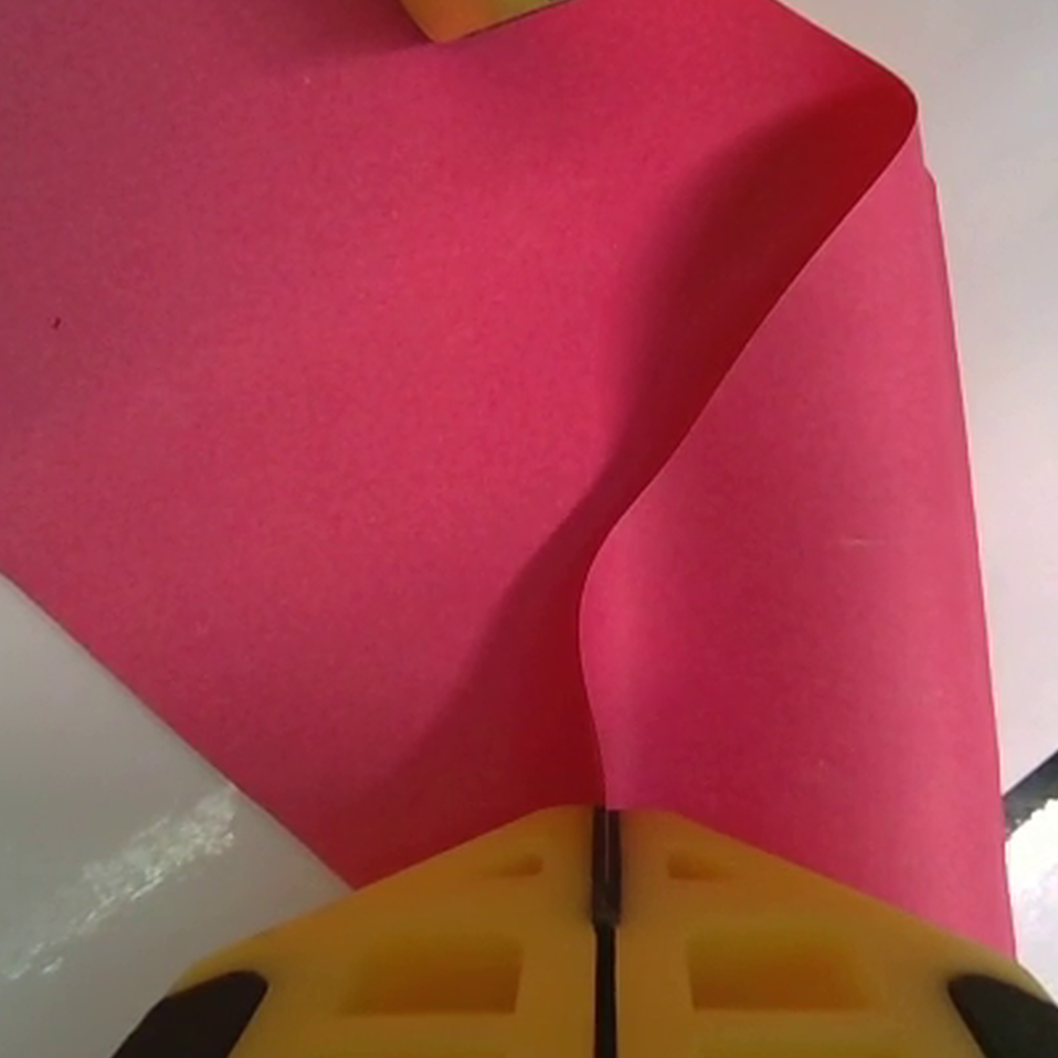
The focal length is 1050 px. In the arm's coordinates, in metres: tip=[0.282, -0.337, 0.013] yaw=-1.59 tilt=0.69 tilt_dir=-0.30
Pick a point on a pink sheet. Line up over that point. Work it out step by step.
Pink sheet: pixel (466, 419)
Where the gripper would land: (596, 852)
Offset right in the picture ≈ -0.013 m
Offset up in the picture ≈ 0.041 m
Picture right, in the arm's axes = (cos(yaw), sin(yaw)) = (cos(-1.59), sin(-1.59)) = (-0.019, -1.000)
Picture up, in the arm's axes = (-sin(yaw), cos(yaw)) = (1.000, -0.019)
Move = offset right × picture right + offset up × picture up = -0.013 × (-0.019, -1.000) + 0.041 × (1.000, -0.019) = (0.041, 0.012) m
Goal = tip + move = (0.282, -0.337) + (0.041, 0.012) = (0.323, -0.325) m
Distance to move = √(0.041² + 0.012²) = 0.043 m
Lined up before the move (within 0.02 m)? 0.043 ≥ 0.02, so no
